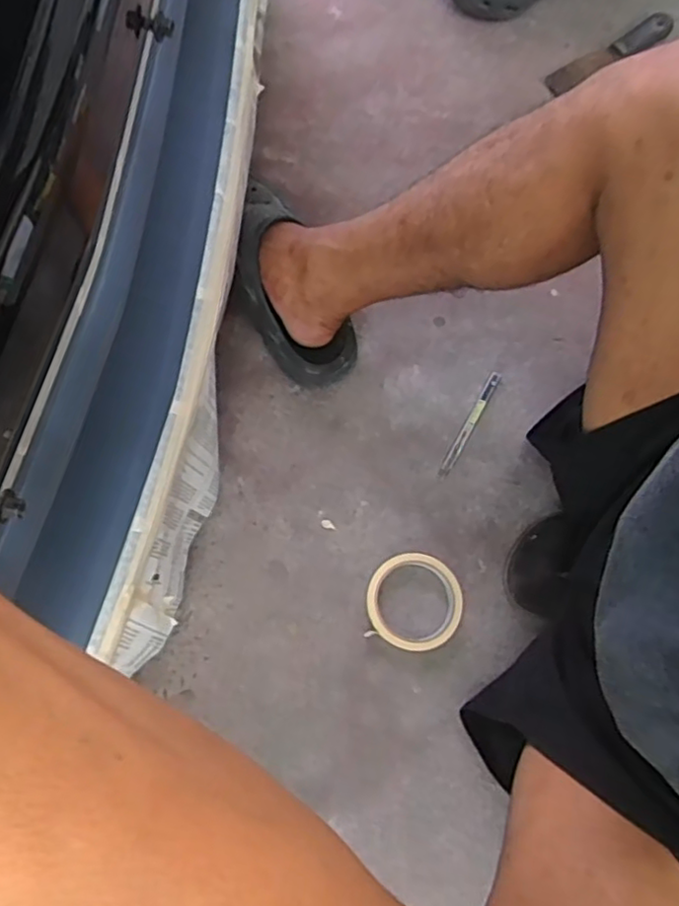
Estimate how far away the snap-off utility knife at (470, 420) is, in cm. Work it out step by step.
Opposite edges: (498, 373), (441, 475)
True size across the view: about 13.2 cm
Size in pixels = sqrt((498 - 441)^2 + (475 - 373)^2) = 117 px
Focal length: about 630 px
Depth = focal length * true size / size in pixels = 630 * 13.2 / 117 = 71.1 cm
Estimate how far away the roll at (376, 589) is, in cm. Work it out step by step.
Opposite edges: (415, 552), (415, 653)
True size across the view: about 10.5 cm
Size in pixels = 653 - 552 = 101 px
Depth = focal length * true size / size in pixels = 630 * 10.5 / 101 = 65.5 cm
